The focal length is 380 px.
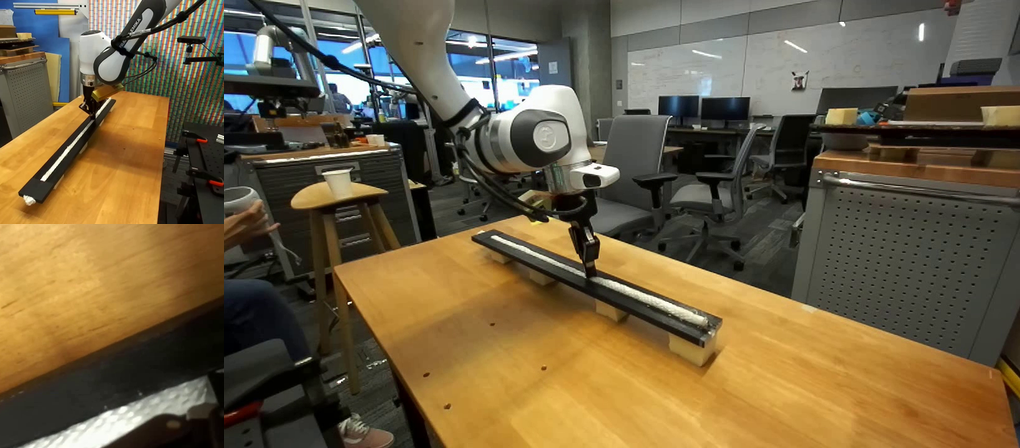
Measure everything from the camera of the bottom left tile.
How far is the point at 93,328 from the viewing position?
9.12 inches

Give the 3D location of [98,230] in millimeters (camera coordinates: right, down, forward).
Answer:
(-7, -56, 208)

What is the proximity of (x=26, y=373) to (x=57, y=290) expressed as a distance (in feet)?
0.206

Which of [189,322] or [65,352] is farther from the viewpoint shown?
[65,352]

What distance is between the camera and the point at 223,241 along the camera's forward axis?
0.195 meters

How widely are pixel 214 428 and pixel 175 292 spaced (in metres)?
0.112

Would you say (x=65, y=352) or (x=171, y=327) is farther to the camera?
(x=65, y=352)

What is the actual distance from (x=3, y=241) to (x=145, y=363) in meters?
0.111

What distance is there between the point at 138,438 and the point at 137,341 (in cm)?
6.5

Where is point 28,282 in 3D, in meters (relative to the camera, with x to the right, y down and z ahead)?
(-0.048, -0.031, 0.228)

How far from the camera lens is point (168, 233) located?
0.200 metres

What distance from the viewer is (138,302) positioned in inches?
8.62

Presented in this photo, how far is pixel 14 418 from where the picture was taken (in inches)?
7.67

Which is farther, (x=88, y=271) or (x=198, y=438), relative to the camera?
(x=88, y=271)

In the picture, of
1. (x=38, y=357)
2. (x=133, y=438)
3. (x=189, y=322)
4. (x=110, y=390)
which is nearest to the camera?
(x=133, y=438)

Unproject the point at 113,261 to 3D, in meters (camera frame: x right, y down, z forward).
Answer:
(0.001, -0.041, 0.212)

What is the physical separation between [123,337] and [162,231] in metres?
0.066

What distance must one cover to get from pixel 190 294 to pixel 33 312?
0.310 ft

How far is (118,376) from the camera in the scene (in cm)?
17.4

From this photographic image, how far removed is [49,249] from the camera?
0.714 ft

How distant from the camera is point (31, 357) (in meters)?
0.249

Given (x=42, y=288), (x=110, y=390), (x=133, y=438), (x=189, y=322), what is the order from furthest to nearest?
(x=42, y=288), (x=110, y=390), (x=189, y=322), (x=133, y=438)

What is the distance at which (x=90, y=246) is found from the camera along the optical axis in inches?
8.34
